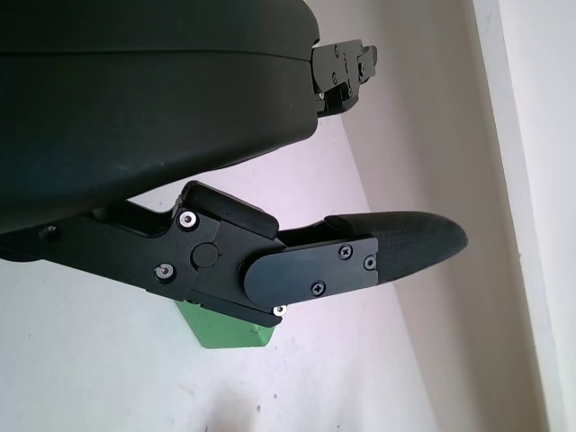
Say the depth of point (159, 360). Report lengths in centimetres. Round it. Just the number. 19
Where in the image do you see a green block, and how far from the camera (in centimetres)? (225, 331), 20 cm
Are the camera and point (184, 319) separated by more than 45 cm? no
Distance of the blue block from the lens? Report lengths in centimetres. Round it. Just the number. not in this picture
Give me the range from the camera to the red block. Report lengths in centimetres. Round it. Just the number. no red block visible
